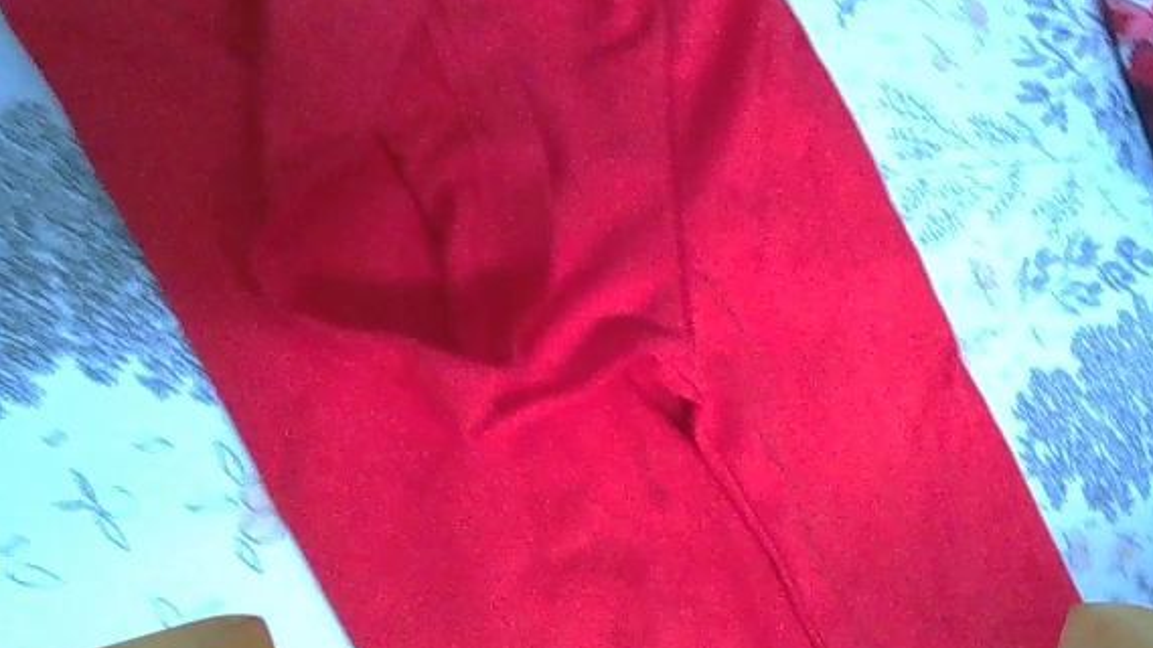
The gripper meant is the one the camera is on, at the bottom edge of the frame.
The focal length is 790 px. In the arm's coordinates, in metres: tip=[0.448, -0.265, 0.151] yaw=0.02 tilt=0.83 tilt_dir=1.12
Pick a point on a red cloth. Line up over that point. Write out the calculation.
Red cloth: pixel (608, 274)
Going straight down, the gripper lands at: (445, 608)
Offset right in the image ≈ 0.042 m
Offset up in the image ≈ 0.095 m
Image right, in the arm's axes = (cos(yaw), sin(yaw)) = (cos(0.02), sin(0.02)) = (1.000, 0.020)
Image up, in the arm's axes = (-sin(yaw), cos(yaw)) = (-0.020, 1.000)
Move = offset right × image right + offset up × image up = 0.042 × (1.000, 0.020) + 0.095 × (-0.020, 1.000) = (0.040, 0.096) m
Goal = tip + move = (0.448, -0.265) + (0.040, 0.096) = (0.488, -0.169) m
Distance to move = √(0.040² + 0.096²) = 0.104 m
Lined up before moving (within 0.02 m)? 0.104 ≥ 0.02, so no
